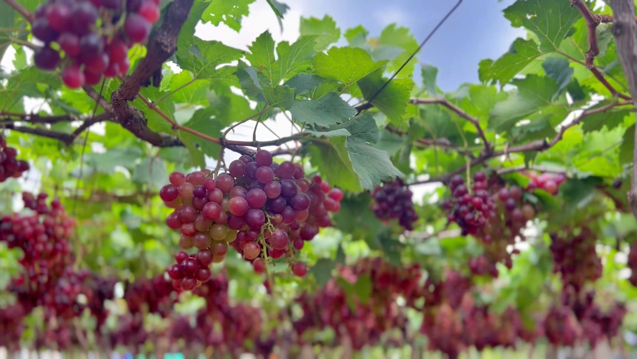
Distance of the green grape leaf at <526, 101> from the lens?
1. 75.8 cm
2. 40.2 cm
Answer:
1.
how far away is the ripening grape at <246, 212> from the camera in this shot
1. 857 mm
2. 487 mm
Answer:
2.
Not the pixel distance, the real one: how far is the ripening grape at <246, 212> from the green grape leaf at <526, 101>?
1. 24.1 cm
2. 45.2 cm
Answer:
2.
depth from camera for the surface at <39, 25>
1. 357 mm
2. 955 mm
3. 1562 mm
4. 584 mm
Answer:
1.
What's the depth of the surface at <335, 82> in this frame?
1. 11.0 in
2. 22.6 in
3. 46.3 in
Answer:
2.
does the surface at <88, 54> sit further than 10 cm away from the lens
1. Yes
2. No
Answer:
1.
